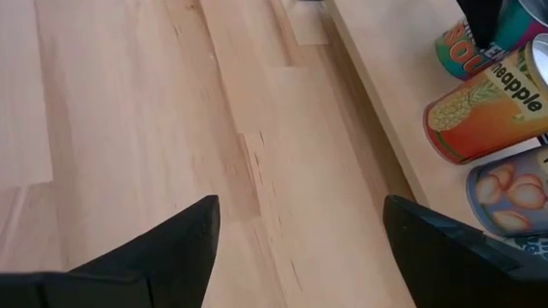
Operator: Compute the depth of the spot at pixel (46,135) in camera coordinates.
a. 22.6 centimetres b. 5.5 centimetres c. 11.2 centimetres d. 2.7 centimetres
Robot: a. 22.6 centimetres
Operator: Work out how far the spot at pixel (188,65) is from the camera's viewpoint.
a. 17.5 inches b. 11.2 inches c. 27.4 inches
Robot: b. 11.2 inches
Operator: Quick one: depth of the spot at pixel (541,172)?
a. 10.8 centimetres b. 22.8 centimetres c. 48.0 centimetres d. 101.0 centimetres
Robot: b. 22.8 centimetres
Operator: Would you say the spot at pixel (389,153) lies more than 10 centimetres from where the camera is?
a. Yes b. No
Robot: a. Yes
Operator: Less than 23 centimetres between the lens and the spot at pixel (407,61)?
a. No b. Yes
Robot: a. No
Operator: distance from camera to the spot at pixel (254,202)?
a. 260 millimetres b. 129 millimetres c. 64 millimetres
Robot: a. 260 millimetres
